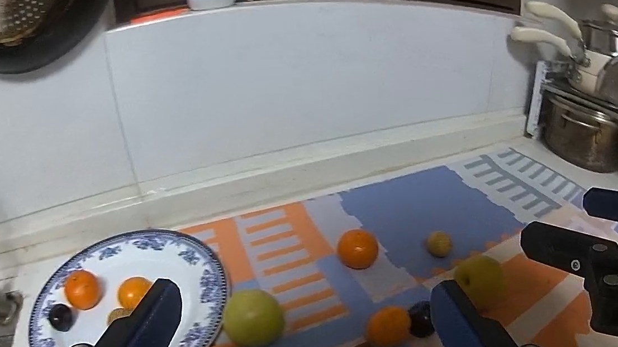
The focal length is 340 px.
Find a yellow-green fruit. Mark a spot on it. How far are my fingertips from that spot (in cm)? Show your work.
Where the fingertips would meet: at (304, 279), depth ≈ 13.1 cm
Yellow-green fruit: at (252, 316), depth ≈ 24.2 cm
Forward = object depth − fingertip depth = 24.2 − 13.1 = 11.1 cm
Right of the fingertips ≈ -3.9 cm
Down from the fingertips ≈ 5.9 cm
Total distance = √(forward² + right² + down²) = √(11.1² + (-3.9)² + 5.9²) = 13.2 cm
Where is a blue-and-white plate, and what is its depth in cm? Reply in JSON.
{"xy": [152, 255], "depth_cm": 35.1}
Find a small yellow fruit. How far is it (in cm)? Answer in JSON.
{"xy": [438, 242], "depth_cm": 32.9}
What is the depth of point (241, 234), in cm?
38.8
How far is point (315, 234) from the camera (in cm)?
38.5
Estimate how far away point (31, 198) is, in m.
0.328
